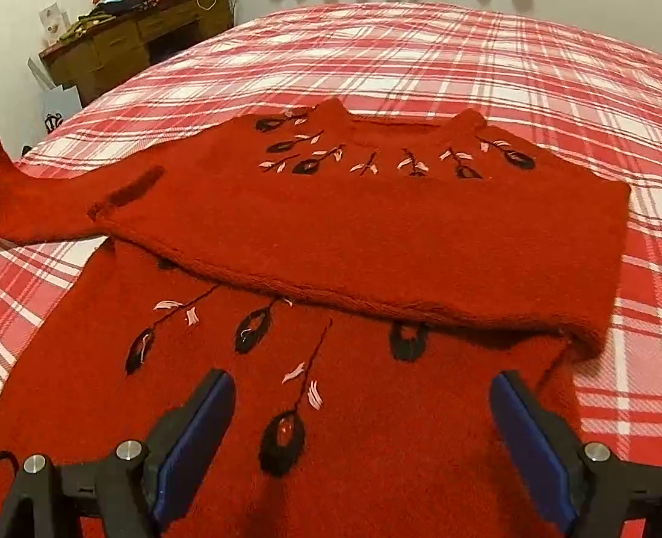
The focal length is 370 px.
**Does the surface at (152, 321) or the surface at (195, 23) sit farther from the camera?**
The surface at (195, 23)

**What's the distance from my viewpoint to the surface at (310, 149) in m?**
0.322 m

**Which is closer to where the photo was taken from, the surface at (396, 523) or the surface at (465, 331)?**
The surface at (396, 523)

**What depth would a depth sensor at the camera report for the surface at (238, 330) in m?**
0.197 m

**Please report the distance between the lens and the surface at (439, 537). (Unit: m)**
0.110 m

